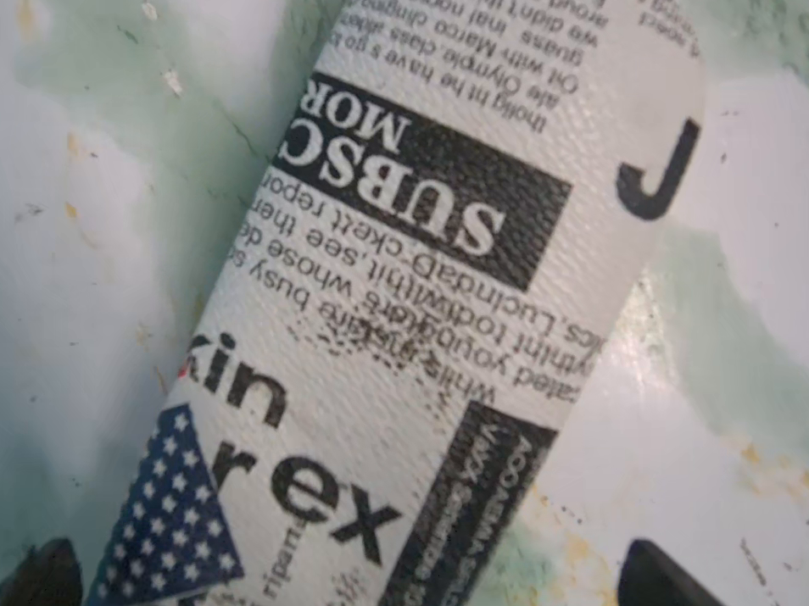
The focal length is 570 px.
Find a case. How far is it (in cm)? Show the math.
Position in the image: (433, 263)
Endpoints: (215, 285), (553, 446)
Size in the image = √((553 - 215)² + (446 - 285)²) = 374 px
Actual size ≈ 5.7 cm
Distance from the camera = focal length × actual size / size in the image = 570 × 5.7 / 374 = 8.7 cm
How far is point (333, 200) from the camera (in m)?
0.086
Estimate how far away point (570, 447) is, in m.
0.129
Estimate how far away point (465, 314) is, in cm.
8.2
